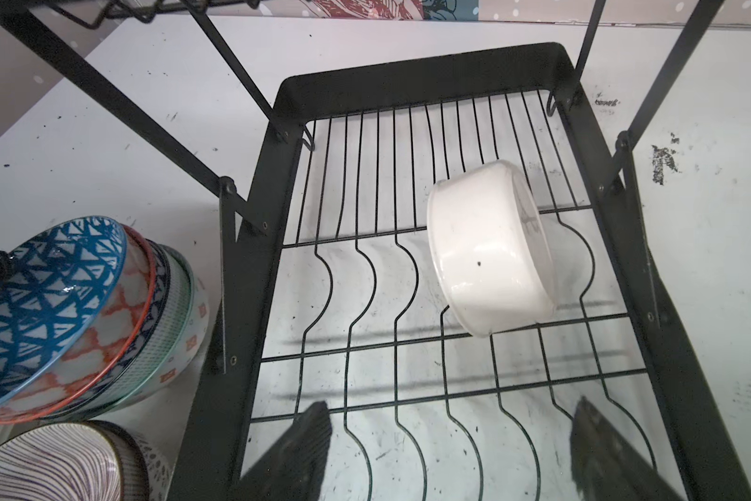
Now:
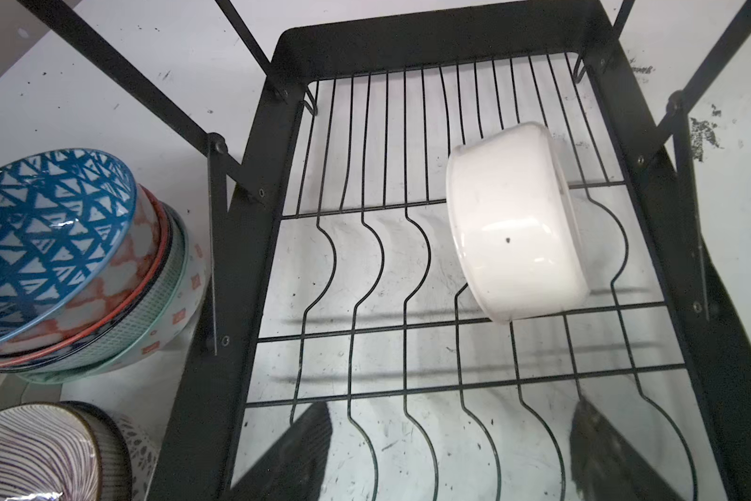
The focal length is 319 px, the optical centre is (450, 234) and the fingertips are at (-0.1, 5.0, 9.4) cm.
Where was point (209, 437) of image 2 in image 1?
[218, 449]
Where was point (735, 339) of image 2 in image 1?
[681, 345]
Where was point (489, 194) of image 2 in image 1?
[462, 225]
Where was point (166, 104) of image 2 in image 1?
[181, 152]
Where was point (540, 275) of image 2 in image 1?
[508, 294]
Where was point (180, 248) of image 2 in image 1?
[186, 283]
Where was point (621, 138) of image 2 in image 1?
[586, 167]
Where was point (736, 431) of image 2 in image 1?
[690, 430]
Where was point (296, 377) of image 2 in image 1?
[296, 394]
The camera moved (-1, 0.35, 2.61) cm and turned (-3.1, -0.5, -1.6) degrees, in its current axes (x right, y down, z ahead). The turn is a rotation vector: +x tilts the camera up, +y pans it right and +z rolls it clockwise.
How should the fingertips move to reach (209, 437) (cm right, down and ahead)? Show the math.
In image 1: (218, 449)
Lens distortion: small
Corrected for the turn = (218, 449) rotated by (3.1, 0.5, 1.6) degrees = (224, 417)
Parallax in y = 417 - 437 = -20 px
Pixels from centre = 417 - 234 = 183 px
Depth = (focal length * move down - pixels from centre * move ahead) / parallax = (319 * 0.35 - 183 * 2.61) / (-20) = (111.65 - 477.63) / (-20) = -365.98 / (-20) = 18.3 cm
Right of the camera: about -13.9 cm
Down from the camera: about 10.9 cm
From the fingertips = (right, down, depth) - fingertips = (-13.9, 10.9, 18.3) - (-0.1, 5.0, 9.4) = (-13.8, 5.9, 8.9) cm
Would closing now pinch that exact spot? no
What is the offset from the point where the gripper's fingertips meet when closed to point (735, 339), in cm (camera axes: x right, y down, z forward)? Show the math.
In image 1: (681, 345)
Lens distortion: small
Corrected for the turn = (681, 345) rotated by (3.1, 0.5, 1.6) degrees = (678, 333)
Parallax in x = 678 - 735 = -57 px
Pixels from centre = 678 - 450 = 228 px
Depth = (focal length * move right - pixels from centre * move ahead) / parallax = (319 * (-1) - 228 * 2.61) / (-57) = (-319 - 595.08) / (-57) = -914.08 / (-57) = 16.0 cm
Right of the camera: about 14.4 cm
Down from the camera: about 4.9 cm
From the fingertips = (right, down, depth) - fingertips = (14.4, 4.9, 16.0) - (-0.1, 5.0, 9.4) = (14.5, -0.1, 6.6) cm
Would closing now pinch that exact spot? no
